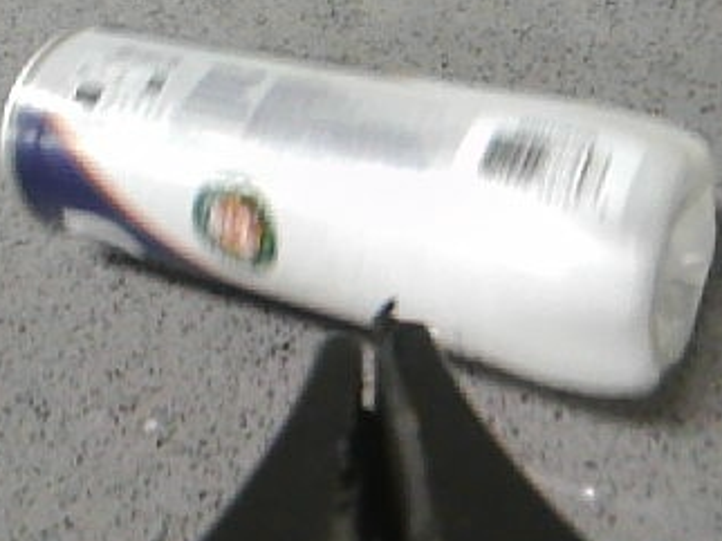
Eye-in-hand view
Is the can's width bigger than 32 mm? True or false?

true

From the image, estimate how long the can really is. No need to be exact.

211 mm

